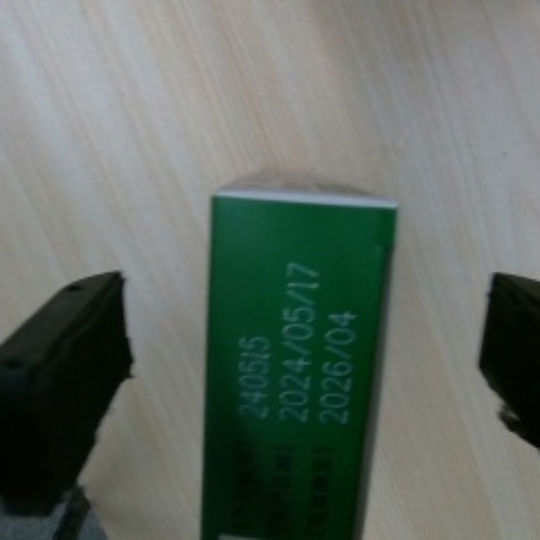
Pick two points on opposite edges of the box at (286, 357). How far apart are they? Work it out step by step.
Physical size ≈ 3.4 cm
Endpoints: (207, 355), (380, 361)
Size in pixels = √((380 − 207)² + (361 − 355)²) = 173 px
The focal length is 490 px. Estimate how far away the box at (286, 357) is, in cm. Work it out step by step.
Depth = focal length × physical size / size in pixels = 490 × 3.4 / 173 = 9.6 cm
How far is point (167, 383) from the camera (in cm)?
22.9
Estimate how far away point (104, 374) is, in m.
0.08
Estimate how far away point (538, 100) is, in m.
0.20
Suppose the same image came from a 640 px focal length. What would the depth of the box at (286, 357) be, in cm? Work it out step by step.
Depth = focal length × physical size / size in pixels = 640 × 3.4 / 173 = 12.6 cm
